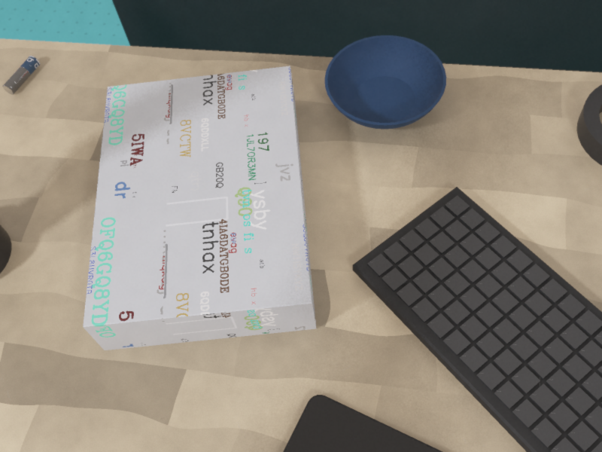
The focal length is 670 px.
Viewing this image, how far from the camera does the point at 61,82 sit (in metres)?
0.771

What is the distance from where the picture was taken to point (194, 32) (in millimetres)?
1210

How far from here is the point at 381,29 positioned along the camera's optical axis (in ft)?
3.725

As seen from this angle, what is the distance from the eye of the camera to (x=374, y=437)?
1.734 ft

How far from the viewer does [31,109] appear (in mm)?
753

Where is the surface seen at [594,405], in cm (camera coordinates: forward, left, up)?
(52.2, -22.8, -13.9)

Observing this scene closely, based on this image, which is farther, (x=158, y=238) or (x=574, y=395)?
(x=158, y=238)

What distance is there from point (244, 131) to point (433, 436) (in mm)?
321

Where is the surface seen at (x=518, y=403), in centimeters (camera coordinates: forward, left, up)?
(52.7, -17.1, -13.9)

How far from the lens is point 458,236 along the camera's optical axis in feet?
1.987

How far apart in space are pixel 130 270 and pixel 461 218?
0.299 metres

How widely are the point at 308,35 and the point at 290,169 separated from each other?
0.628 metres

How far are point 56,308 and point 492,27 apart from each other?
822mm

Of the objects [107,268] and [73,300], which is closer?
[107,268]

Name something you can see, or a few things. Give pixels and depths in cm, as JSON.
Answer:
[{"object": "box", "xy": [199, 213], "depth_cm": 59.6}, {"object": "battery", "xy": [21, 74], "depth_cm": 76.5}, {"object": "keyboard", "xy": [497, 322], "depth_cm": 56.3}, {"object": "bowl", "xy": [385, 81], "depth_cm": 72.6}]

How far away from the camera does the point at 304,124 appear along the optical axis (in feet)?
2.327

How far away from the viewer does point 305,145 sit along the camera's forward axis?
2.281 ft
